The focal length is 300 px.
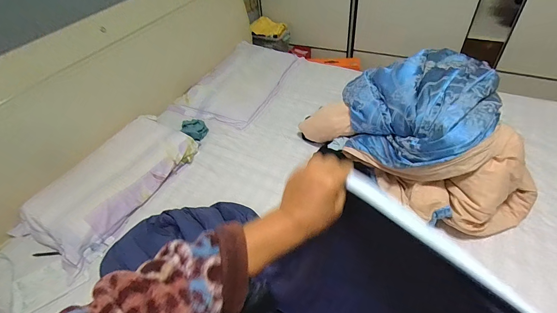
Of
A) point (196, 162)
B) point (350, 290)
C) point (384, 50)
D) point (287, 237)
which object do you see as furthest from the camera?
point (384, 50)

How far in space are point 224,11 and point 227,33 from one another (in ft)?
0.501

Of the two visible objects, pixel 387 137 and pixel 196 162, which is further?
pixel 196 162

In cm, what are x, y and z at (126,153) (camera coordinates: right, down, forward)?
(-67.2, -1.1, 131.9)

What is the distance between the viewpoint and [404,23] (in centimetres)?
215.5

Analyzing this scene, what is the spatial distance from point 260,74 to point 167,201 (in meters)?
0.930

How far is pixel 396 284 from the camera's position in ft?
1.628

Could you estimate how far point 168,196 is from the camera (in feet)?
4.345

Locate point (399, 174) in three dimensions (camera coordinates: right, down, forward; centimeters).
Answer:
(42.1, 6.3, 103.6)

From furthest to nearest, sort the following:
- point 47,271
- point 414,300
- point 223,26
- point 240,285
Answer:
point 223,26, point 47,271, point 414,300, point 240,285

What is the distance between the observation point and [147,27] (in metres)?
1.472

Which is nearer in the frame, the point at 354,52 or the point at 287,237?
the point at 287,237

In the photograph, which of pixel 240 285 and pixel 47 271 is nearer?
pixel 240 285

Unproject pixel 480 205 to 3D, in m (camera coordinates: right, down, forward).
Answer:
(0.636, 0.154, 0.942)

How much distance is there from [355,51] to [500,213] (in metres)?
1.712

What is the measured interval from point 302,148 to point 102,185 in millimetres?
858

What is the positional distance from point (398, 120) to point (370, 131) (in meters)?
0.107

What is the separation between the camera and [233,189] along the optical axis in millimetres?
1345

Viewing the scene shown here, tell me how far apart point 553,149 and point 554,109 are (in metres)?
0.348

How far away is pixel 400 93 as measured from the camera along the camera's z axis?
1049 mm

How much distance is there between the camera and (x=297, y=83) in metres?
1.799

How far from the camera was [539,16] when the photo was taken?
1.679 meters

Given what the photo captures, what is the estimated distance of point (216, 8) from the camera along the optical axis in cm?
189.1
